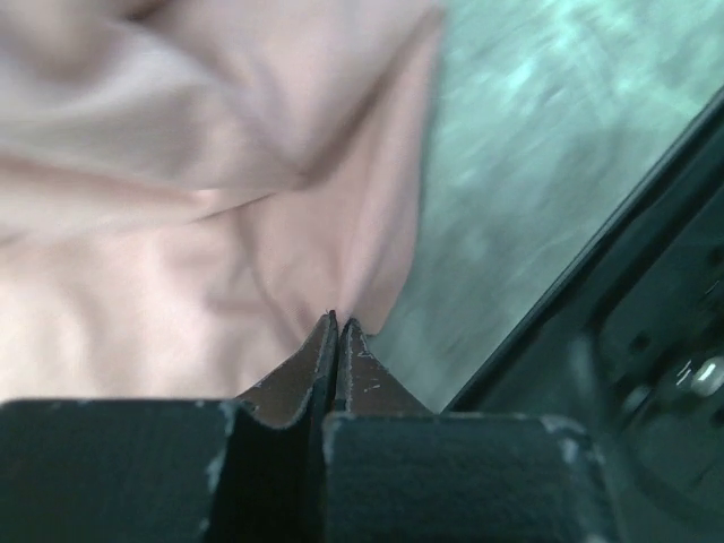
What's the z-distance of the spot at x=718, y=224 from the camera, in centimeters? 15.4 cm.
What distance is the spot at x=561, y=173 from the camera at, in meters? 0.158 m.
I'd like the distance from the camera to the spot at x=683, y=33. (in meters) 0.158 m.
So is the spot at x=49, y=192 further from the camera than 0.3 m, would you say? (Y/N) N.
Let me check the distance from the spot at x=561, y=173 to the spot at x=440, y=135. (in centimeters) 4.6 cm.
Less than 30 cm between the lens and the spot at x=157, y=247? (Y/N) Y.
